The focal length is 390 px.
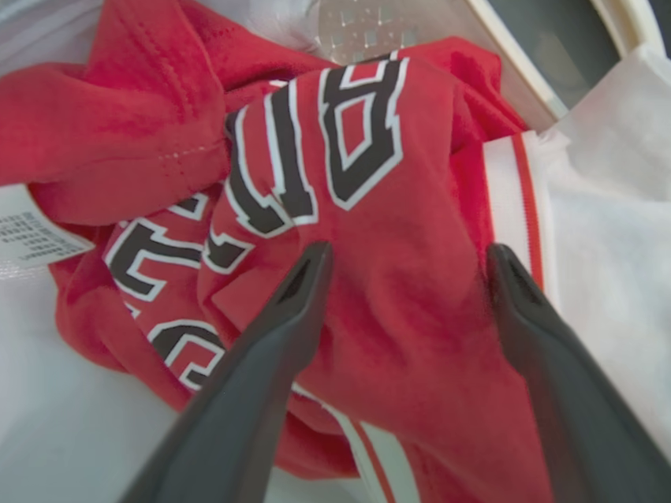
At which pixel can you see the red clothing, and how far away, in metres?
(399, 199), 0.100 metres

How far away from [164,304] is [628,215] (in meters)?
0.156

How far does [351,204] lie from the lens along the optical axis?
0.106 meters

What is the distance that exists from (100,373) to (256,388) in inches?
4.82

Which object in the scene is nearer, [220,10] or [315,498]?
[220,10]

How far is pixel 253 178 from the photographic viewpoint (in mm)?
115

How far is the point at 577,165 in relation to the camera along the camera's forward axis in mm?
119

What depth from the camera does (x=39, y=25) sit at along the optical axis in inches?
4.47

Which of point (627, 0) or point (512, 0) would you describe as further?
point (512, 0)

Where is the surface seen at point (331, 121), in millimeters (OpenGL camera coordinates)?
(-1, 37, -108)

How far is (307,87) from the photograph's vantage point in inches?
4.44

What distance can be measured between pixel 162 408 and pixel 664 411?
18.3cm

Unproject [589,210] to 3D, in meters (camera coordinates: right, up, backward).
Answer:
(0.083, 0.013, -0.114)

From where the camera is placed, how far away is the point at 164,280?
0.444ft

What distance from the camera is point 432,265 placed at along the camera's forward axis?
96mm

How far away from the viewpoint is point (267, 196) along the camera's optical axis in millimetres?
114

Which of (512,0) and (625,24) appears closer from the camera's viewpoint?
(625,24)

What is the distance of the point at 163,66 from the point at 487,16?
0.103 meters
